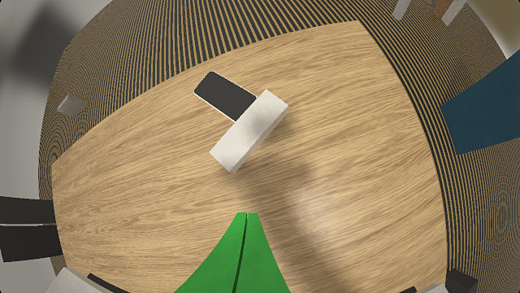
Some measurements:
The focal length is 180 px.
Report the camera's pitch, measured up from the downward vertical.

14 degrees.

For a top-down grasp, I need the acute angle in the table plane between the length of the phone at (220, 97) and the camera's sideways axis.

37 degrees.

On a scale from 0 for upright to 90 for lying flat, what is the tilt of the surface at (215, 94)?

90 degrees.

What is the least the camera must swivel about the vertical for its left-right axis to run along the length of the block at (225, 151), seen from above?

48 degrees.

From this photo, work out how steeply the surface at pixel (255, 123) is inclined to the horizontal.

0 degrees.

